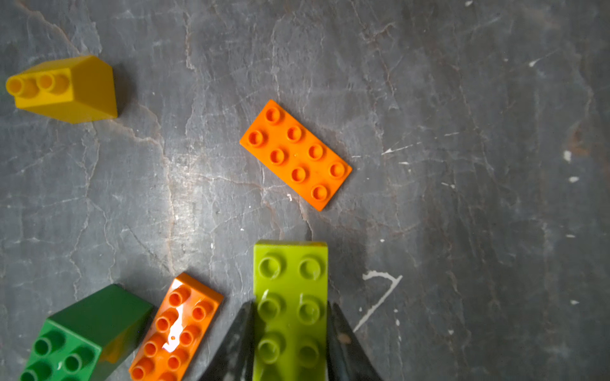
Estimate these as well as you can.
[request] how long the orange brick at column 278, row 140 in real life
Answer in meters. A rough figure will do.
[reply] 0.06 m or so.
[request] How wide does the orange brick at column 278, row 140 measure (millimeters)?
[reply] Around 31 mm across.
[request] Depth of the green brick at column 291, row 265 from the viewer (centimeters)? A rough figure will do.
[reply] The green brick at column 291, row 265 sits about 8 cm away.
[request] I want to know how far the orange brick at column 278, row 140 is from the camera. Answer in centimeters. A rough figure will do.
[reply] Roughly 13 cm.
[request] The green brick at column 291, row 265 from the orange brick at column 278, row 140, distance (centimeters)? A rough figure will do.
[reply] 7 cm or so.
